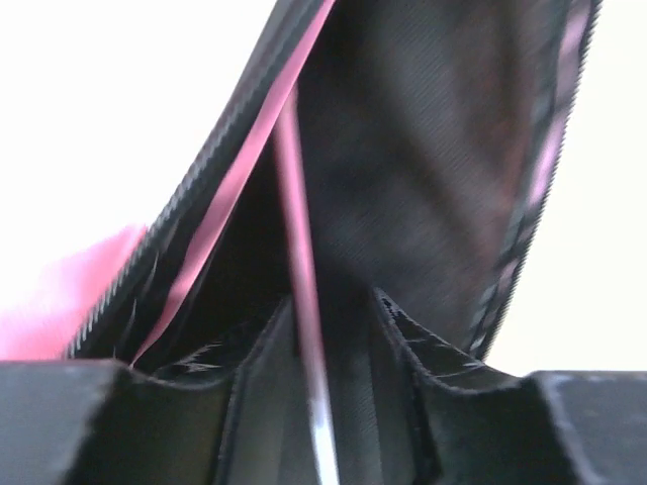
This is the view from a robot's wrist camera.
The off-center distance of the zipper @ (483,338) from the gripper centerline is 5.7 centimetres right.
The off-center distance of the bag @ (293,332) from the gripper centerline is 1.2 centimetres left.
